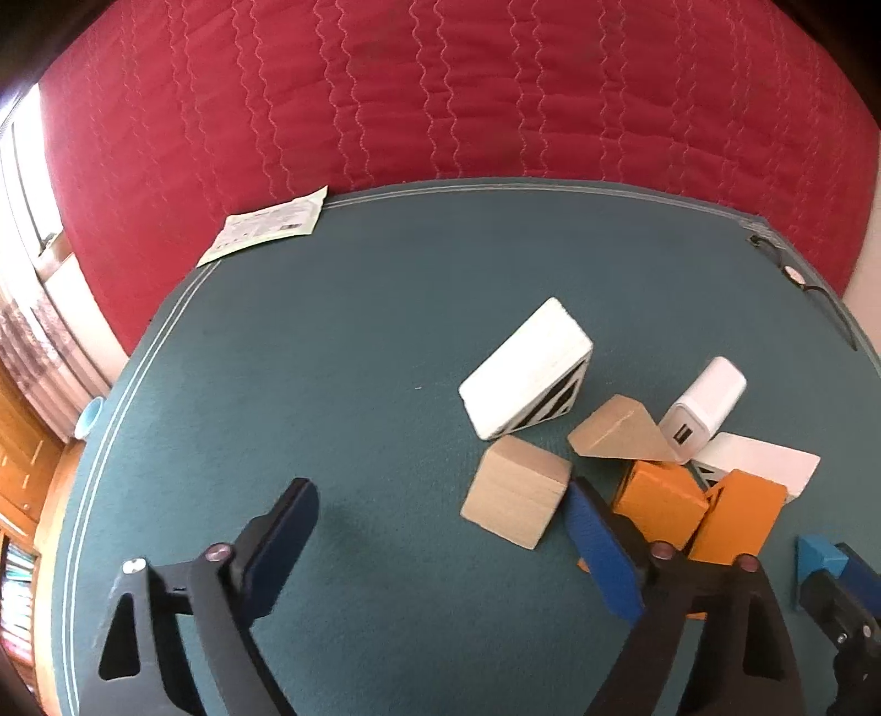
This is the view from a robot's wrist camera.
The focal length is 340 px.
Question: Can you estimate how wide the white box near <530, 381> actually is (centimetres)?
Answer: About 3.8cm.

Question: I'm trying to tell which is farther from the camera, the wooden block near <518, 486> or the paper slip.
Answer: The paper slip.

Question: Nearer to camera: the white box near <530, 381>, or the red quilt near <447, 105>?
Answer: The white box.

